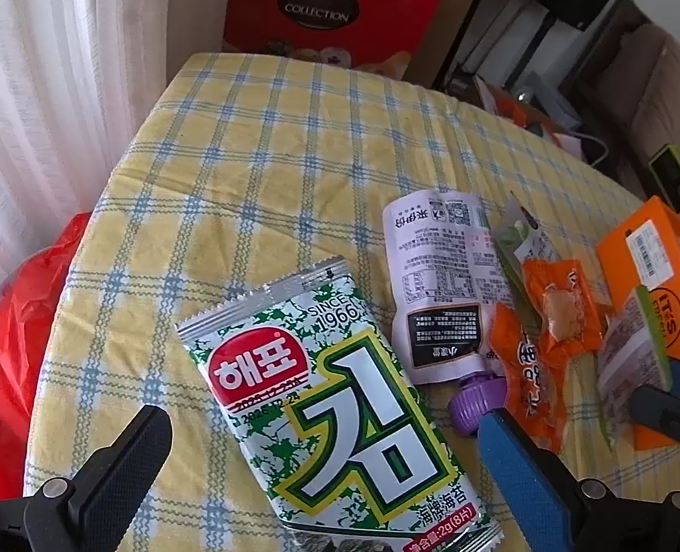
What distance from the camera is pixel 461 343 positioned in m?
0.157

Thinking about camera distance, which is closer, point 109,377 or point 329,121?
point 109,377

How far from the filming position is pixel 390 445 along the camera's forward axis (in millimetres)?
127

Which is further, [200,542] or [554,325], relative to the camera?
[554,325]

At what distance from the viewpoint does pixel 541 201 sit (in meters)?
0.268

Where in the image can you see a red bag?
(5, 350)

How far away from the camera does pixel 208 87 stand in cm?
23.4

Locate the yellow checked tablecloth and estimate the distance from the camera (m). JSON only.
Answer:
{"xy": [268, 159], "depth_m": 0.206}

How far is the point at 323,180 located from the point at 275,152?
0.035m

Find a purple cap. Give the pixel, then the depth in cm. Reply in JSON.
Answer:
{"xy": [477, 404], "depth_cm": 13.3}

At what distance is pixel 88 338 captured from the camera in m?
0.131

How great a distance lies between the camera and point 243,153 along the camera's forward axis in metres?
0.205

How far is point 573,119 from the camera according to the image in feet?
2.512

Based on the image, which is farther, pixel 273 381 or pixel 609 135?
pixel 609 135

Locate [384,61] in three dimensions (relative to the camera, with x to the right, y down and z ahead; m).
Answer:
(0.073, -0.346, 0.517)

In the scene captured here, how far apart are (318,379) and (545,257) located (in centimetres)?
15.4

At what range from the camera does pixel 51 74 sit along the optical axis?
0.175m

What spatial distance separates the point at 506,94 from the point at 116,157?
74.0 centimetres

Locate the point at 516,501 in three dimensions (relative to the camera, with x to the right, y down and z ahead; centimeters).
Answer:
(4.8, 5.9, 7.6)

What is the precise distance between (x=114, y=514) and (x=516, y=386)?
14.8 centimetres
